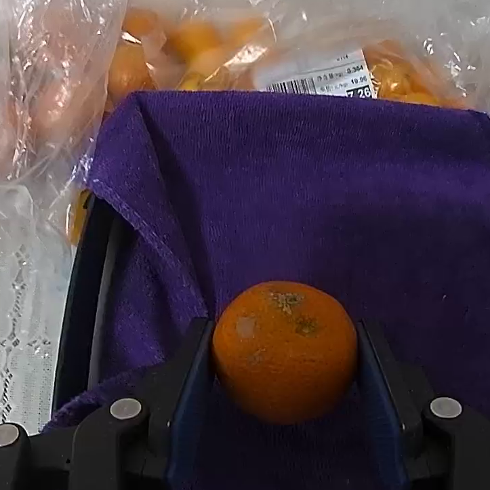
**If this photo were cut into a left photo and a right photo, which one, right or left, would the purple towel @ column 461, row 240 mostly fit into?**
Right

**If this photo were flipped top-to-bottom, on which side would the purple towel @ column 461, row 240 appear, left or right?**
Right

